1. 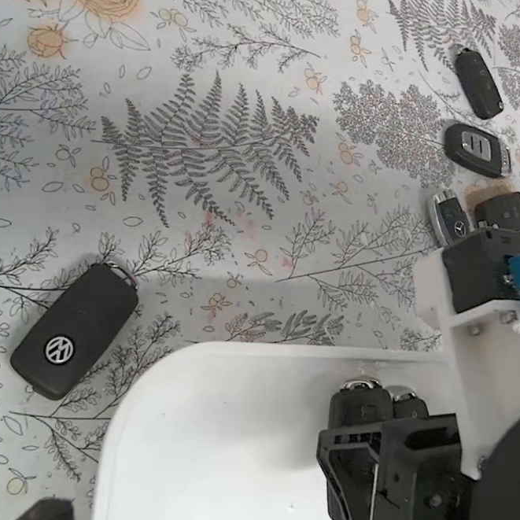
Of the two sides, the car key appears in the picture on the right.
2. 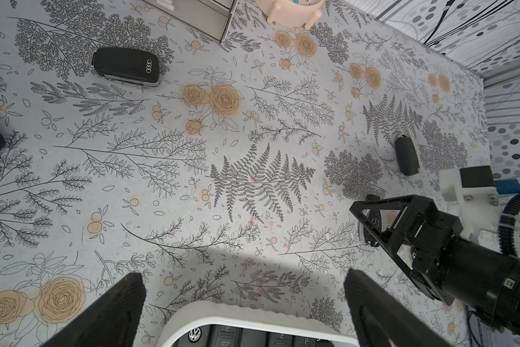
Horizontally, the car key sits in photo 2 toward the left.
